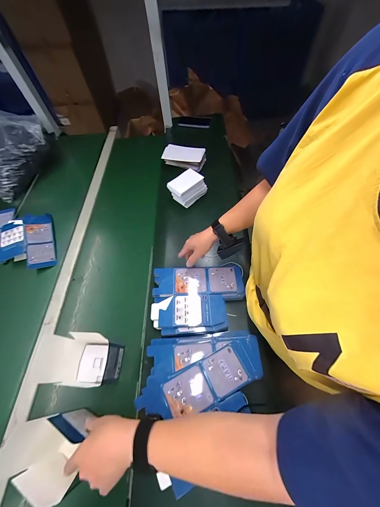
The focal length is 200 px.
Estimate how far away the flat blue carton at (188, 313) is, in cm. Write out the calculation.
Endpoints: (150, 318), (226, 311)
Physical size ≈ 19.2 cm
Size in pixels = √((226 - 150)² + (318 - 311)²) = 76 px
Depth = focal length × physical size / size in pixels = 200 × 19.2 / 76 = 50.5 cm
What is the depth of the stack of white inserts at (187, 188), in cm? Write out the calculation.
Endpoints: (173, 198), (204, 177)
Physical size ≈ 13.8 cm
Size in pixels = √((204 - 173)² + (198 - 177)²) = 37 px
Depth = focal length × physical size / size in pixels = 200 × 13.8 / 37 = 74.6 cm
